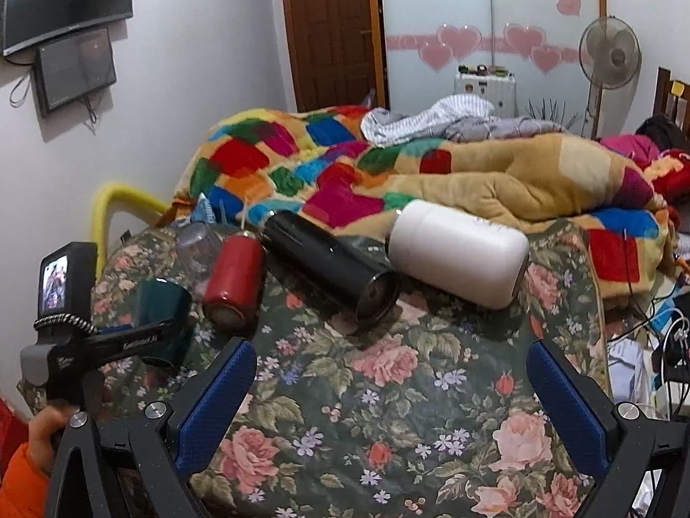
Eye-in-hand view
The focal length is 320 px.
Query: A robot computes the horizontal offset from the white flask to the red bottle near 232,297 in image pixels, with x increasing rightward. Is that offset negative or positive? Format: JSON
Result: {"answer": "negative"}
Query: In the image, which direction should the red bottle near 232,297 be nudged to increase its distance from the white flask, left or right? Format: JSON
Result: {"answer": "left"}
